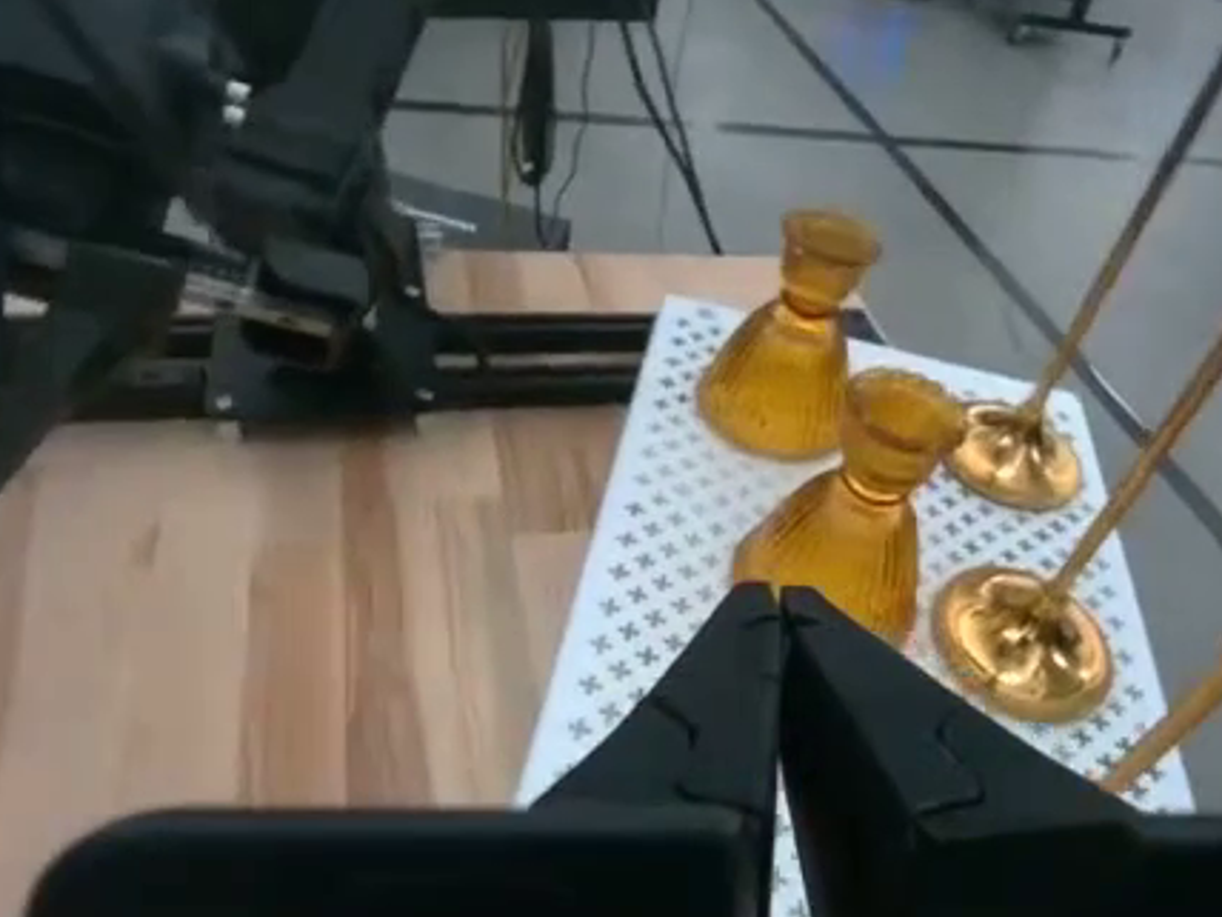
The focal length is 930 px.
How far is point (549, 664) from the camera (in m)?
0.46
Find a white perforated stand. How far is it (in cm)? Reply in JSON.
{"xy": [692, 489], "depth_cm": 36.8}
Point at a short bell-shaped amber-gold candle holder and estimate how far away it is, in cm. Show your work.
Pixel: (775, 384)
Opposite edges: (760, 451), (811, 211)
Span in pixels = sqrt((811 - 760)**2 + (451 - 211)**2) = 245 px
Physical span ~ 10.0 cm
Depth = focal length * physical span / span in pixels = 930 * 10.0 / 245 = 38.0 cm
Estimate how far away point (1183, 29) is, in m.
4.98
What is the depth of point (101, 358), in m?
0.27
